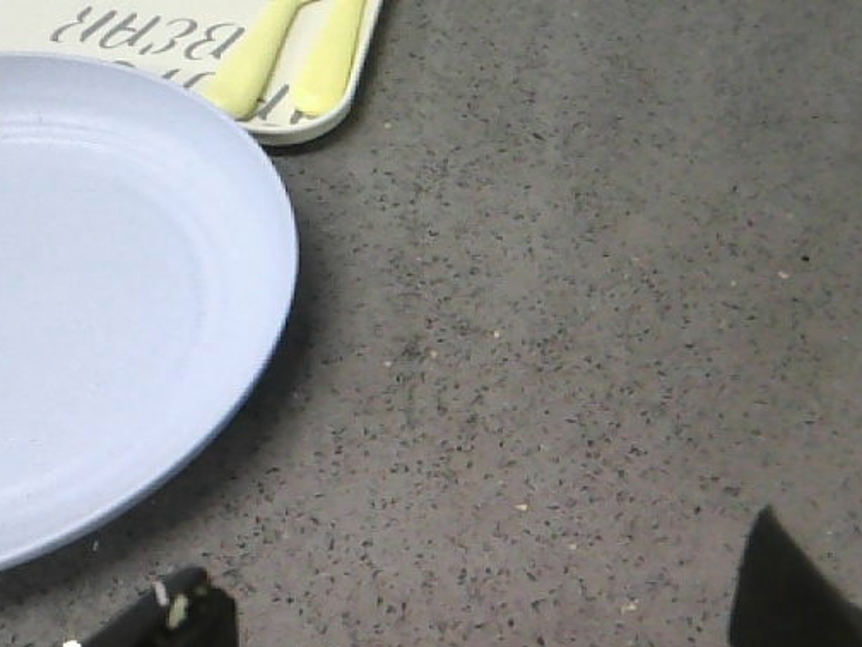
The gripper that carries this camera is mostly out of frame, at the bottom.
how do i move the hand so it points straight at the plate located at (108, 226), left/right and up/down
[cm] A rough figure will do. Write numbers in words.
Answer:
left by fourteen centimetres, then up by two centimetres
